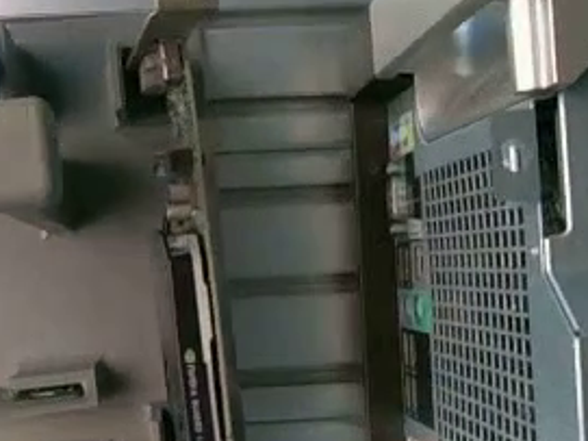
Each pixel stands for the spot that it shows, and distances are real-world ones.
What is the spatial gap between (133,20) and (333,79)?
93mm

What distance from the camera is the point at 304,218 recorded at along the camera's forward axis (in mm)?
387

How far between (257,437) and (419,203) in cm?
12.7

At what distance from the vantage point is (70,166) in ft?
1.171

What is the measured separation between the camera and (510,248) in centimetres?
25.6

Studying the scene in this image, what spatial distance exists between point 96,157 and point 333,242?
111mm

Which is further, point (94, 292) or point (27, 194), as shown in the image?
point (94, 292)

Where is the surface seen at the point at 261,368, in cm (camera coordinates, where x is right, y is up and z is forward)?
(-1.5, -6.5, 37.9)

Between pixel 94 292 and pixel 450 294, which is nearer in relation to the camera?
pixel 450 294

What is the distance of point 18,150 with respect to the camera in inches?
8.72

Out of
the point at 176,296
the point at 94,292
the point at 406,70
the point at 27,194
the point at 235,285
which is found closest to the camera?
the point at 27,194

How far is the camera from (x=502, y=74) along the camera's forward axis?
9.93 inches

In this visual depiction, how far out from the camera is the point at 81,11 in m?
0.374

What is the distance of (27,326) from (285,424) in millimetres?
121

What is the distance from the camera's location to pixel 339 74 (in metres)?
0.393

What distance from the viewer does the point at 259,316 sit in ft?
1.247

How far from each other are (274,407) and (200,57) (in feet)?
0.521

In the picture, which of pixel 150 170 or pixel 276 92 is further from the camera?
pixel 276 92

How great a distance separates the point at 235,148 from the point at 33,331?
0.119 metres

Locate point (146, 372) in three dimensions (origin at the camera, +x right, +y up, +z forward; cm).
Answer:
(-6.2, -6.4, 35.6)

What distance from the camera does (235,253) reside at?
38.0 centimetres

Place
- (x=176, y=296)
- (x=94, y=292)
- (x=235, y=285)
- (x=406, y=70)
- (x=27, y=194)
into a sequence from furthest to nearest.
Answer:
(x=235, y=285) > (x=94, y=292) > (x=406, y=70) > (x=176, y=296) > (x=27, y=194)

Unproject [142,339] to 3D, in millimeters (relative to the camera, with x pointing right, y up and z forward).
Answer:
(-64, -51, 356)
